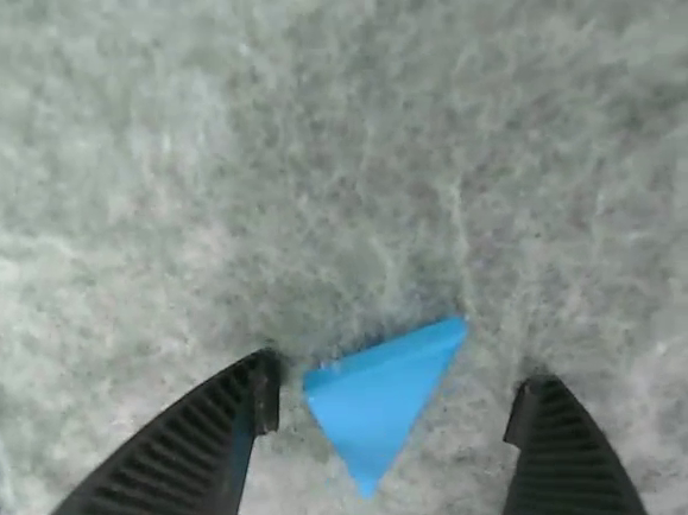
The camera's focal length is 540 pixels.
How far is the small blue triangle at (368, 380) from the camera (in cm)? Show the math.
Real size: about 2.0 cm
Edge pixels: (334, 361), (420, 411)
Apparent size = sqrt((420 - 334)^2 + (411 - 361)^2) = 99 px
Distance from the camera = focal length * real size / apparent size = 540 * 2.0 / 99 = 10.9 cm
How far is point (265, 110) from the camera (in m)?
0.096
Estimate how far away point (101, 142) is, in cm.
10.0
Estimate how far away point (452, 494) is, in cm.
13.1
